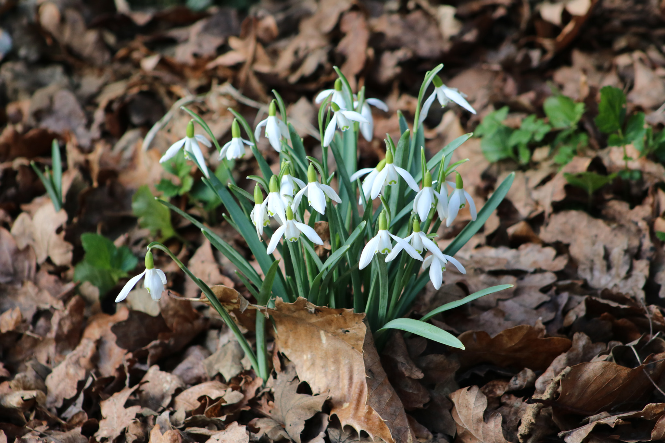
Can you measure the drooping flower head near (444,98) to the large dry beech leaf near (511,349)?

about 164 mm

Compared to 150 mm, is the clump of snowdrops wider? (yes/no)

yes

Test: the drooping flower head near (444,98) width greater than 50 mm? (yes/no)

no

